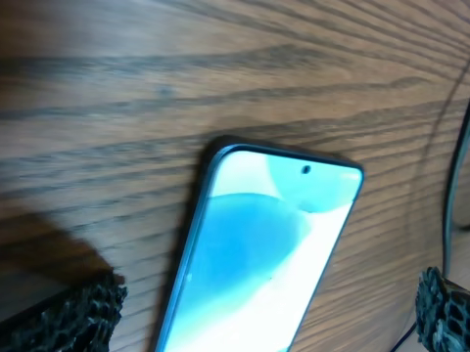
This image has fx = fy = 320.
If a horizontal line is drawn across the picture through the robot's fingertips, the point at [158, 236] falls above it.
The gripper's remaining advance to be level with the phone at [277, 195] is 27 mm.
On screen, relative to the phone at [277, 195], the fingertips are lower.
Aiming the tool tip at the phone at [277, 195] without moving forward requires 3 mm to the right and 17 mm up.
